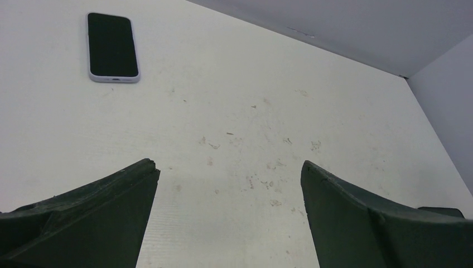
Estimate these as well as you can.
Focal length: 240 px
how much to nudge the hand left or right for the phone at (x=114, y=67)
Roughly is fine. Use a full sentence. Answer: Lining my fingers up with the phone at (x=114, y=67) takes a sideways move of 192 millimeters left.
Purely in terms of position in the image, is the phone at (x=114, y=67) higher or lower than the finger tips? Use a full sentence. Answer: The phone at (x=114, y=67) is higher in the image.
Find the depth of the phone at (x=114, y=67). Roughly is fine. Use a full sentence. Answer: In camera coordinates, the phone at (x=114, y=67) has a depth of 385 millimeters.
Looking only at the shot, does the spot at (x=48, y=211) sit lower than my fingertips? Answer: Yes.
